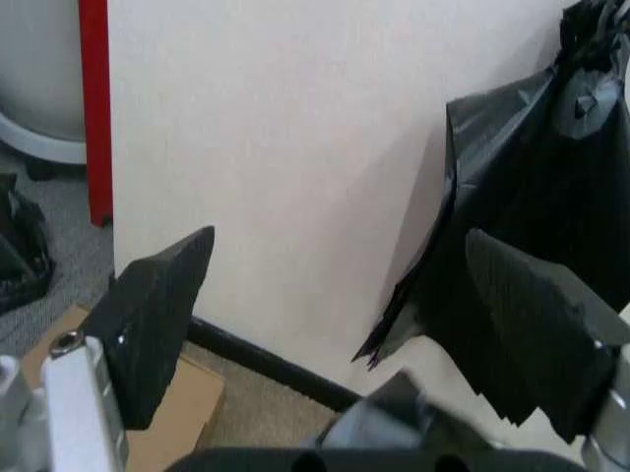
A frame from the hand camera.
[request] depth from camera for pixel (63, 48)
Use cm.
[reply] 69.6
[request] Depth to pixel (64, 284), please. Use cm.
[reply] 66.4
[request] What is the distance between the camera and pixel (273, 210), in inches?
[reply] 20.4
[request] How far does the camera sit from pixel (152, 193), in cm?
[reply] 54.7
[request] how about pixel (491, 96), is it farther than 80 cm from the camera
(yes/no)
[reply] no
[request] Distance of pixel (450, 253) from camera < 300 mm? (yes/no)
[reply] no
